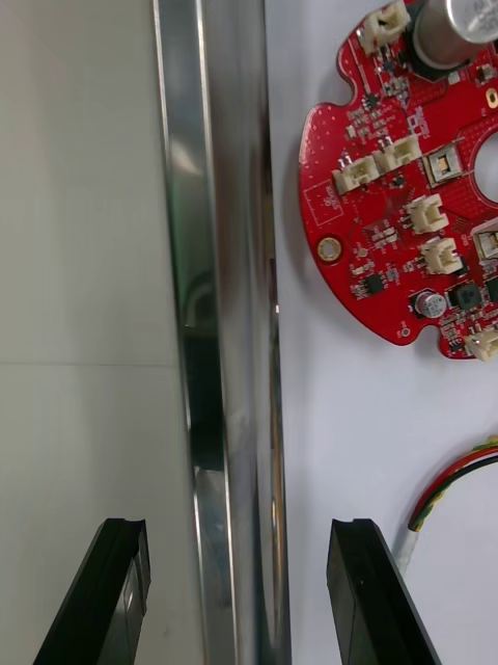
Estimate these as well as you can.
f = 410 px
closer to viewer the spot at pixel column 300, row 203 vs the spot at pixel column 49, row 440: The spot at pixel column 300, row 203
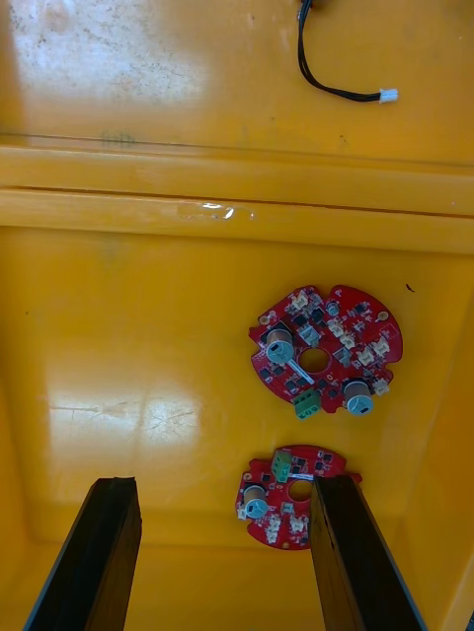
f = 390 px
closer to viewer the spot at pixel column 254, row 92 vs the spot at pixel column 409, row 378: The spot at pixel column 254, row 92
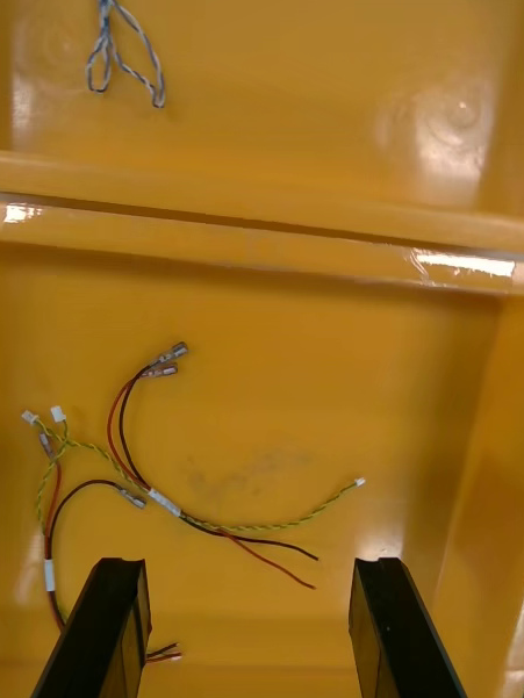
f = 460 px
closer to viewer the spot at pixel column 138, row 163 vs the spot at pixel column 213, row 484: The spot at pixel column 138, row 163
